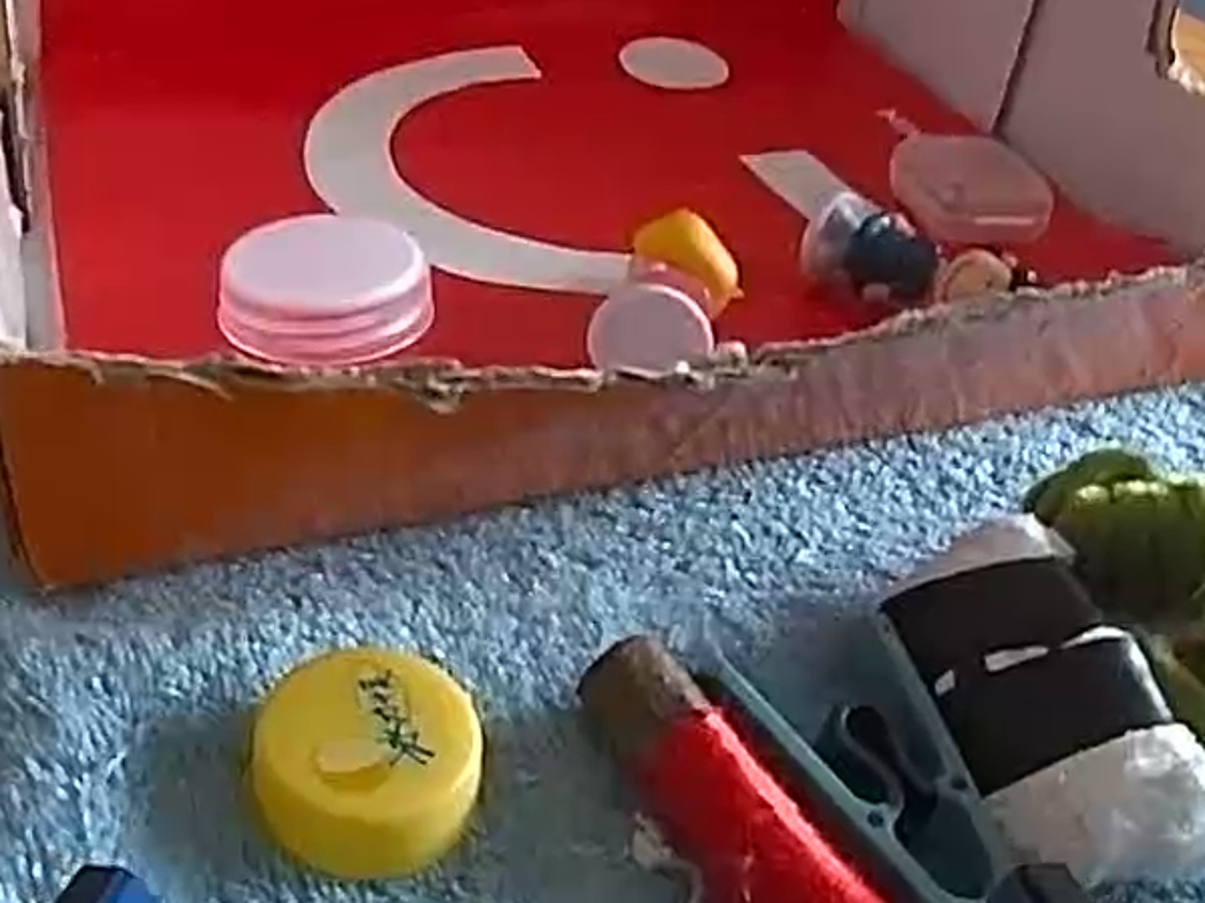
- Would shoving the yellow cap near (369, 763) rightward bring it closer to the middle of the picture?
- Yes.
- Placing a thin print of this photo face down on a lightbox and looking down through the paper, which side would the black-banded white roll near (1043, 706) appear on: left or right?
- Left.
- Cropping steadily from the right border, which object starts losing pixels first: the black-banded white roll near (1043, 706) or the yellow cap near (369, 763)?
- The black-banded white roll.
